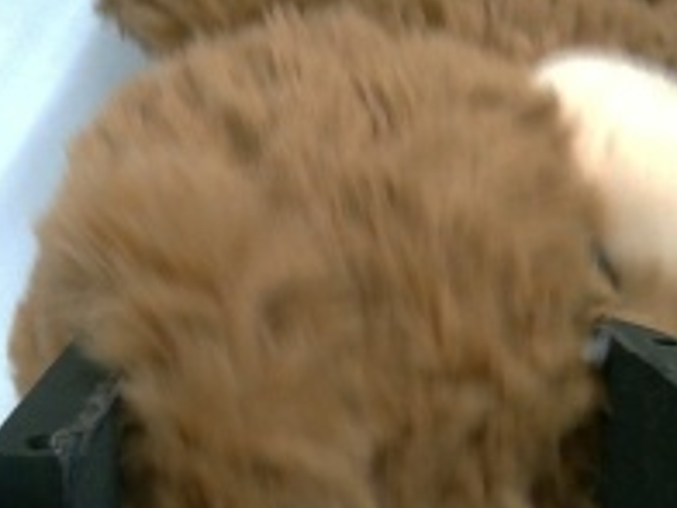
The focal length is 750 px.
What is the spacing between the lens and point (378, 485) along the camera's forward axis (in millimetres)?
81

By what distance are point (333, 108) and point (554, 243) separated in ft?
0.11

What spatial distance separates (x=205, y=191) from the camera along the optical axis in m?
0.09

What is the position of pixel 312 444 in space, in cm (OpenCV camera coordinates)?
(-0.3, 2.1, 8.0)

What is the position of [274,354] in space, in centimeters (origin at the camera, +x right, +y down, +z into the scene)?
(-0.7, 1.1, 8.3)

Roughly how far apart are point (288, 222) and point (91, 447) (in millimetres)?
34

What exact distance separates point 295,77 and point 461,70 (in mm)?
23

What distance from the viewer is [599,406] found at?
0.09m

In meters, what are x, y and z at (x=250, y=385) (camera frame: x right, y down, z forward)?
(-0.010, 0.015, 0.082)

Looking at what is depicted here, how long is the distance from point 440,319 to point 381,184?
0.70 inches

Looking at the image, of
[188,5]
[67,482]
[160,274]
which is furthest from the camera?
[188,5]

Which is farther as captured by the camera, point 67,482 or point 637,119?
point 637,119

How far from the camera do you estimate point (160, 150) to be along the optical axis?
94 mm

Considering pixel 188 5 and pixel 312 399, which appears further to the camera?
pixel 188 5

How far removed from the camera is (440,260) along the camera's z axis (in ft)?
0.29

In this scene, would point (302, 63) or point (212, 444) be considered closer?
point (212, 444)

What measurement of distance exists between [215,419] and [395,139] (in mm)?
41

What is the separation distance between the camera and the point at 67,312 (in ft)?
0.30

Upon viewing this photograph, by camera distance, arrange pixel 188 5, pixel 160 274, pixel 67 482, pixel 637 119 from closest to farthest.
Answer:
pixel 67 482
pixel 160 274
pixel 637 119
pixel 188 5

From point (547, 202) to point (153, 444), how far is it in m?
0.06

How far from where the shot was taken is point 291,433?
0.08 meters

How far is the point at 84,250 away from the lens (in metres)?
0.09

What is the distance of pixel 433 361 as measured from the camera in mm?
84
